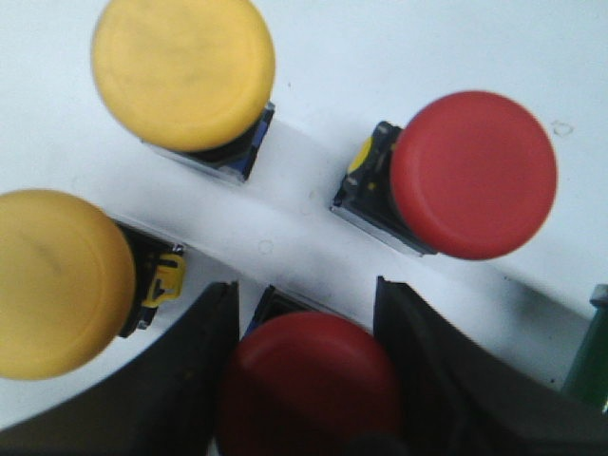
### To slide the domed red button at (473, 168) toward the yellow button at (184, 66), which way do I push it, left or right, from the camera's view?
left

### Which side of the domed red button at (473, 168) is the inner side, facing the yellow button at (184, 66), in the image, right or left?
left

